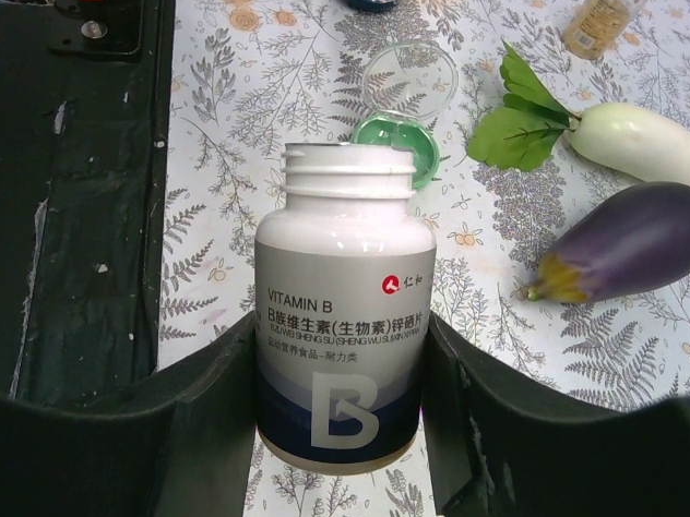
Identify whichever of the spot at (480, 136) and the spot at (305, 480) lies farther from the camera.
Answer:
The spot at (480, 136)
For this image, determine the depth of the spot at (540, 482). No need to be exact.
Answer:
Approx. 6cm
How much is the distance from the spot at (151, 230) to the spot at (150, 161)? No need to be exact.
Answer:
Approx. 6cm
